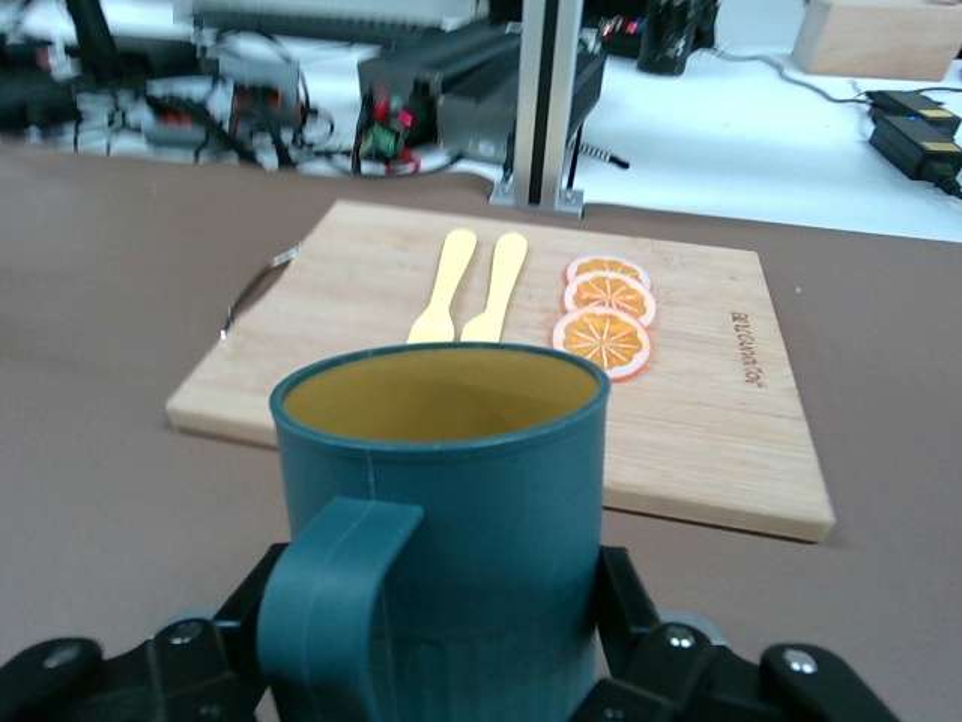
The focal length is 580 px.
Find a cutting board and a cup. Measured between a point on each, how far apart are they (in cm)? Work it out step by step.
Cutting board: pixel (710, 439), depth ≈ 29.1 cm
Cup: pixel (429, 593), depth ≈ 10.8 cm
Gap across the image ≈ 12.3 cm
Depth gap = 29.1 − 10.8 = 18.3 cm
Total distance = √(gap across the image² + depth gap²) = √(12.3² + 18.3²) = 22.0 cm
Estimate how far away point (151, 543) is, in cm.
25.8
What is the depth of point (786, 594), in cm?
24.7
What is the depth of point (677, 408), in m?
0.306
